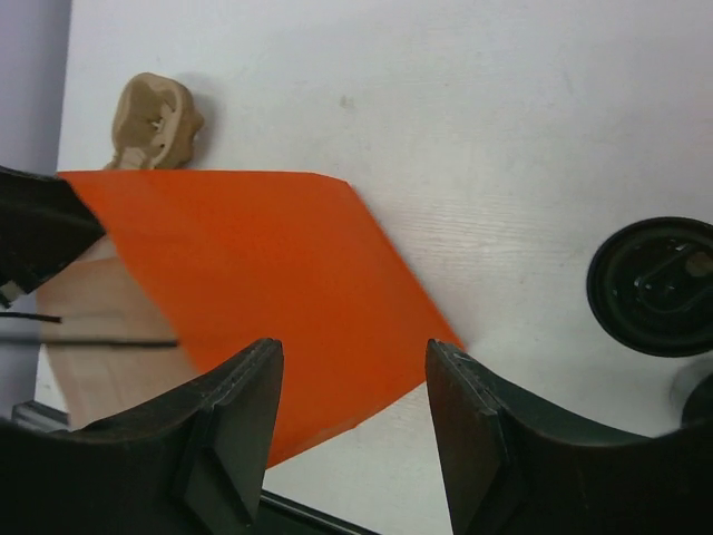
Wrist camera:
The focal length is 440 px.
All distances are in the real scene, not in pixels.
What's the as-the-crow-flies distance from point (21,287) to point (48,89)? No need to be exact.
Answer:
62 centimetres
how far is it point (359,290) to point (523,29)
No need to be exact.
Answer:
28 centimetres
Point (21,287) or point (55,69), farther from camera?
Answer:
point (55,69)
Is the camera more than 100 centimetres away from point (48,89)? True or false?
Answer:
false
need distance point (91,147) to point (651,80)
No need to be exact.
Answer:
68 centimetres
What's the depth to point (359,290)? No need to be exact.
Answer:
35 centimetres
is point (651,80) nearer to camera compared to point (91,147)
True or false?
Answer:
true
